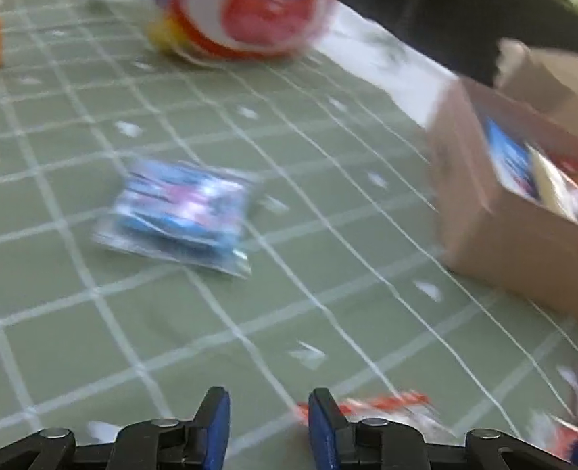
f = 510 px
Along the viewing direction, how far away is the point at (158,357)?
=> About 20.6 cm.
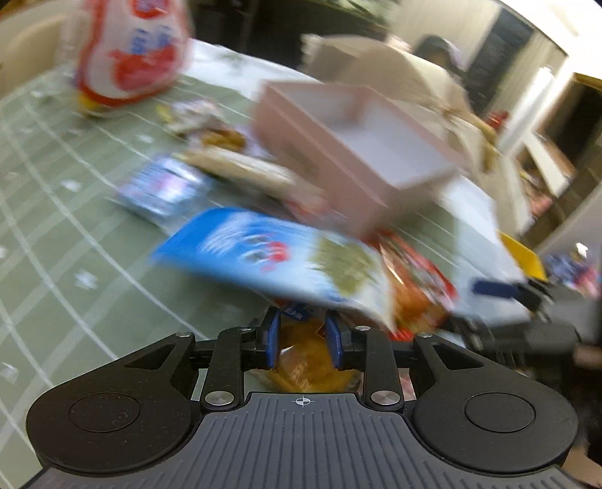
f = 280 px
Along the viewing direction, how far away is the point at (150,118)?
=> About 28.3 cm.
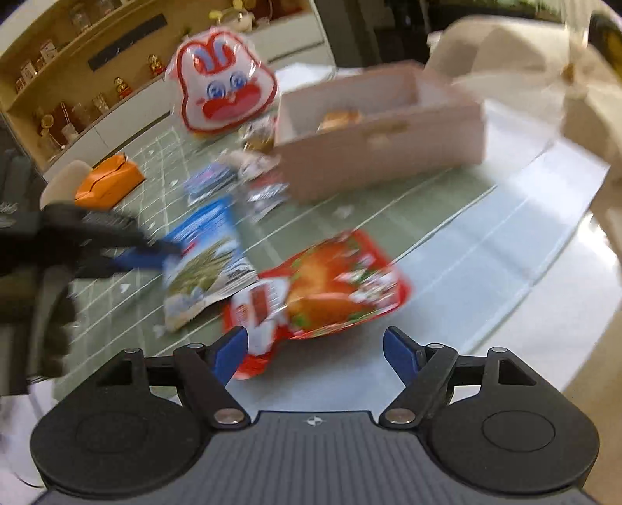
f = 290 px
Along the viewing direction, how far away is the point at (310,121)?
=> About 38.1 cm.
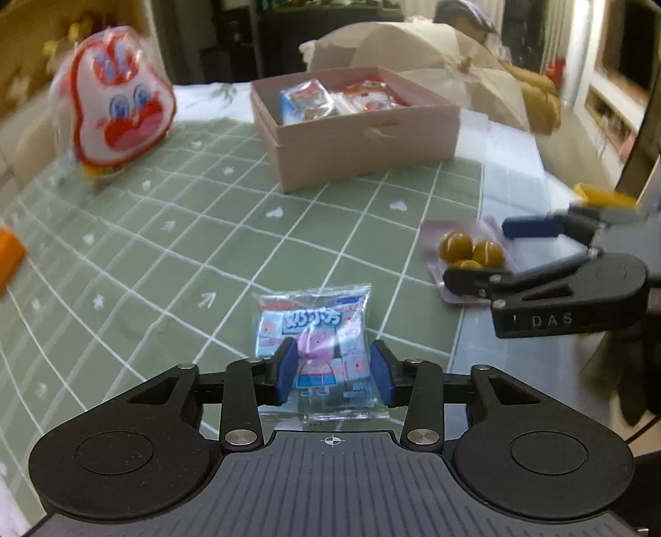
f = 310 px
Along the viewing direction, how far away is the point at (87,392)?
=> About 15.9 cm.
